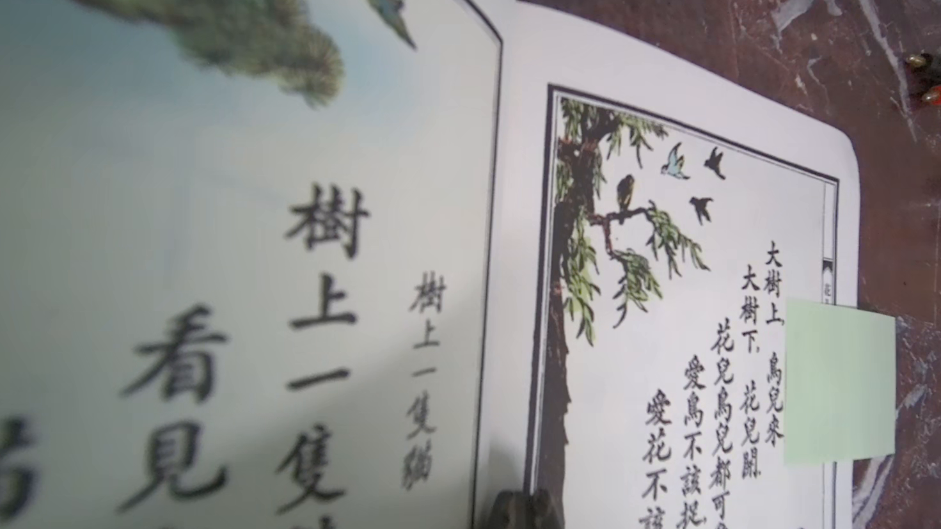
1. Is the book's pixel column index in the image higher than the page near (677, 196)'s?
no
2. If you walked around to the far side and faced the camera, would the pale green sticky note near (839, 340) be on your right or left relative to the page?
left
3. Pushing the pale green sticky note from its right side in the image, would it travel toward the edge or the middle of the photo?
the middle
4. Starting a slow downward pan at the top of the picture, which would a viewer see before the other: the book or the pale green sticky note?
the book
